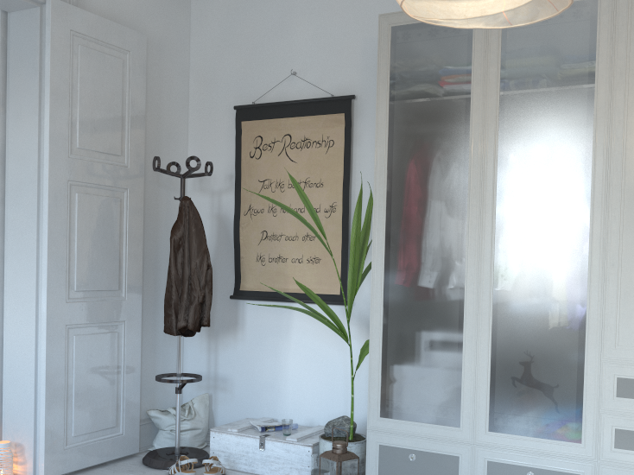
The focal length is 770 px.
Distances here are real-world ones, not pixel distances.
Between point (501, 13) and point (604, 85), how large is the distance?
1479 mm

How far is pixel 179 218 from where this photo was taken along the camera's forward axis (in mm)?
4118

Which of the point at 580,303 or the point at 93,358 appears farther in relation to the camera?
the point at 580,303

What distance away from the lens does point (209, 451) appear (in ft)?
14.4

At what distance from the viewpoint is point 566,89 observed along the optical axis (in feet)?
18.4

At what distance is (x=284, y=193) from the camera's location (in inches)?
172

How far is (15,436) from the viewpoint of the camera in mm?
3795

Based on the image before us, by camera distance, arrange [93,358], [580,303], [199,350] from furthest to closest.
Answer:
[580,303]
[199,350]
[93,358]

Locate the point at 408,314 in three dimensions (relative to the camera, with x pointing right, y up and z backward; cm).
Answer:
(74, -62, -615)

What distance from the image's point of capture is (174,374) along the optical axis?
14.0 ft

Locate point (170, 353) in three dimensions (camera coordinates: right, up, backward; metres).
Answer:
(-0.89, -0.70, -4.62)

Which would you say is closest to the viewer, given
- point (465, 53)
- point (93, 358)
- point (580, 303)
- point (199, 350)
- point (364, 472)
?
point (364, 472)

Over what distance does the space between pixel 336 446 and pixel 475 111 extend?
1.59m

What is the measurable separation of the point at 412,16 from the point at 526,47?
483 cm

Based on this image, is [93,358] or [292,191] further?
[292,191]

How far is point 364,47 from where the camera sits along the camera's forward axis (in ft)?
13.8

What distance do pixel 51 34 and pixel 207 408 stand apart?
2223mm

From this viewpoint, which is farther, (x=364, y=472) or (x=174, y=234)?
(x=174, y=234)

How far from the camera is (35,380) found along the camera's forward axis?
3.75 m

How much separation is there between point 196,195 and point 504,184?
236cm

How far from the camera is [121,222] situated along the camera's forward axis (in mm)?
4157

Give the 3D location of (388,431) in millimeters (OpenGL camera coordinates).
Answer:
(304, -827, -3220)

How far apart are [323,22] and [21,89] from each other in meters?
1.63
